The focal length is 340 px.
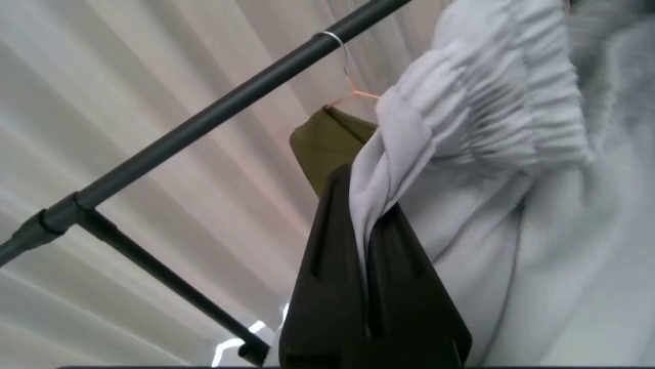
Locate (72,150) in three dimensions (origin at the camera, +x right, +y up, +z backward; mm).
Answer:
(-726, 108, -951)

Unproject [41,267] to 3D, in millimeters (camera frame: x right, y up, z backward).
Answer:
(-921, -259, -1075)

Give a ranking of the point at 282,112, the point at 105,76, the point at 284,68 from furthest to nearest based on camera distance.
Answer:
the point at 282,112 > the point at 105,76 > the point at 284,68

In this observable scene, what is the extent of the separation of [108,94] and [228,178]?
42.3 centimetres

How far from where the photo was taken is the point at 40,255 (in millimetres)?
1050

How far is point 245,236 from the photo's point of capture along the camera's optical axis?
129.4 cm

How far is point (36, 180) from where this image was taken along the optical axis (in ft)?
3.156

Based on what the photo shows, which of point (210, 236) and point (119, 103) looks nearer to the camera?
point (119, 103)

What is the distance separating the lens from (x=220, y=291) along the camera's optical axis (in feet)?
4.290

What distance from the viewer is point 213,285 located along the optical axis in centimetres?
128.1

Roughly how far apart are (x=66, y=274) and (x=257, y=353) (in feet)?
2.977

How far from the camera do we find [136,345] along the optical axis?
1318 millimetres

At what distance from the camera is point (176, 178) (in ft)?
3.594

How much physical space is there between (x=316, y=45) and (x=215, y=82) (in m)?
0.701

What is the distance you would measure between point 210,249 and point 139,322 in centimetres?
41.6

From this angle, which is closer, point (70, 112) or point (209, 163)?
point (70, 112)

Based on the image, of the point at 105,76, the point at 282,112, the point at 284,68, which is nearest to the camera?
the point at 284,68

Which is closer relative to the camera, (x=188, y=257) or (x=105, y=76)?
(x=105, y=76)

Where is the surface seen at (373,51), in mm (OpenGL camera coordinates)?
(162, 447, -1095)

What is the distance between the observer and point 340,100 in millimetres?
1091

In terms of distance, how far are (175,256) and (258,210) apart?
13.01 inches

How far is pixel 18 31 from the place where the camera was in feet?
2.615

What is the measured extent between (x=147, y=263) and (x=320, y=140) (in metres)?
0.310
